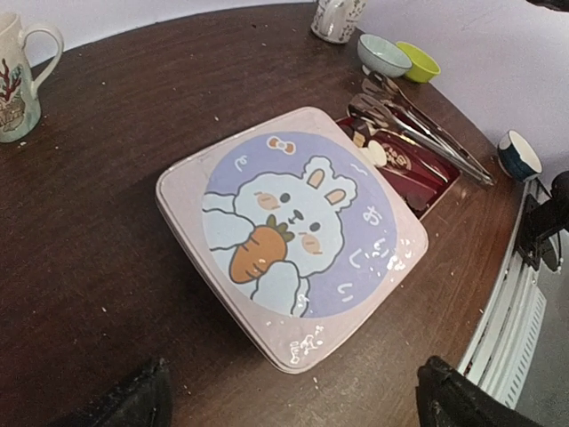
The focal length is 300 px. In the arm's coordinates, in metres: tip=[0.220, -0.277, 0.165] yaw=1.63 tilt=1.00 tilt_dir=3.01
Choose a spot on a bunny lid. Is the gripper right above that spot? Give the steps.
Bunny lid: at (299, 235)
Going straight down, the gripper lands at: (241, 381)
Error right in the picture ~ 0.027 m
Error up in the picture ~ 0.105 m
Picture right, in the arm's axes = (cos(yaw), sin(yaw)) = (cos(1.63), sin(1.63)) = (-0.059, 0.998)
Picture up, in the arm's axes = (-sin(yaw), cos(yaw)) = (-0.998, -0.059)
Move = error right * picture right + error up * picture up = 0.027 * (-0.059, 0.998) + 0.105 * (-0.998, -0.059) = (-0.106, 0.021) m
Target = tip + move = (0.220, -0.277) + (-0.106, 0.021) = (0.114, -0.256) m
Distance to move = sqrt((-0.106)**2 + 0.021**2) = 0.108 m
Lined up (within 0.02 m)? 0.108 >= 0.02, so no
